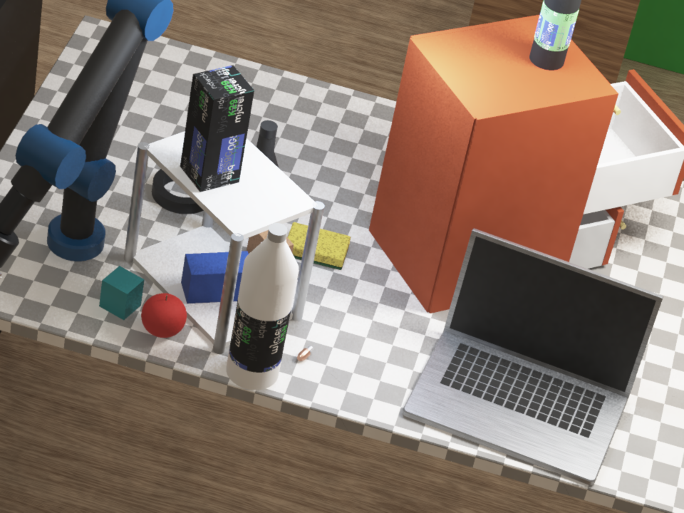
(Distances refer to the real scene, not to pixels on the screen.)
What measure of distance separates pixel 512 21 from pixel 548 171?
274 mm

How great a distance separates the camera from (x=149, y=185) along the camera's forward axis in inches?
159.92

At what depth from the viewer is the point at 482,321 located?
12.603ft

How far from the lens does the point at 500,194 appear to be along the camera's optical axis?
379.3 centimetres

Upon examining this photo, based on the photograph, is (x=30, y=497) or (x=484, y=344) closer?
(x=484, y=344)

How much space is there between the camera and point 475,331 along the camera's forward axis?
3854 mm

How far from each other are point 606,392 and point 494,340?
209 mm

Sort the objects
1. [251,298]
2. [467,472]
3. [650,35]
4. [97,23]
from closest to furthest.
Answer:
[251,298] → [97,23] → [467,472] → [650,35]

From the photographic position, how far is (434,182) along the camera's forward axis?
12.490ft

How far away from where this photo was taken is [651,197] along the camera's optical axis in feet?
13.167

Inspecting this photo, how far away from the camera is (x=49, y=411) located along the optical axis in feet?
15.545

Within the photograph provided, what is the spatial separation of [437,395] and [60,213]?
754mm

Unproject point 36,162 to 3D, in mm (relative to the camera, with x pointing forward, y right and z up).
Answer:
(3544, -479, 147)

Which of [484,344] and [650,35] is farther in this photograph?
[650,35]

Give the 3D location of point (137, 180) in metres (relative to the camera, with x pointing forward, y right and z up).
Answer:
(3.780, -0.343, 0.127)

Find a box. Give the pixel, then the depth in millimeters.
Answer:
(216, 127), 3597 millimeters

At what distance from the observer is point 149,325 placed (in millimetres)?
3730

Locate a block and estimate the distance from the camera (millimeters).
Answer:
(207, 276), 3792 millimeters

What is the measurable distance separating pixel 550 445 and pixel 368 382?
0.319m
